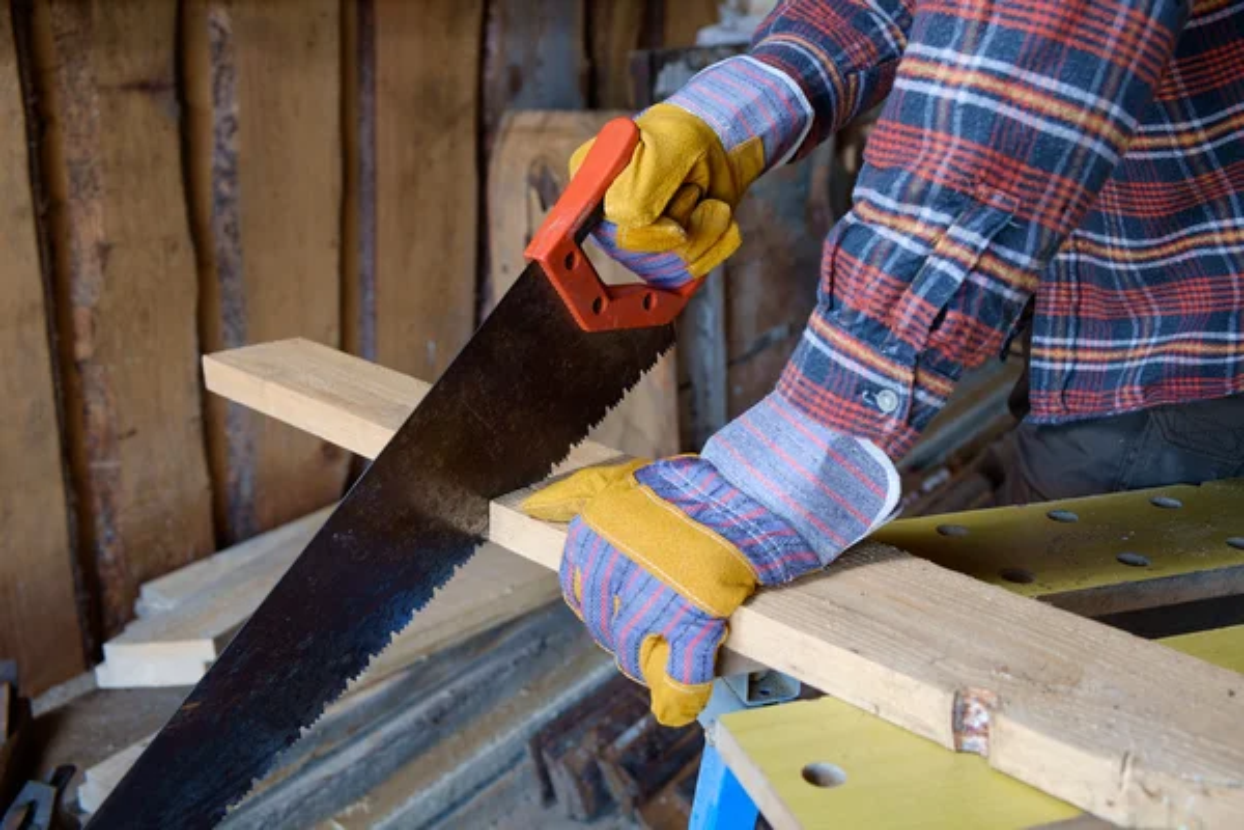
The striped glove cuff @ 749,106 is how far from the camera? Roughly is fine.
4 feet.
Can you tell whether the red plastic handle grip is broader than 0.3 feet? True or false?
True.
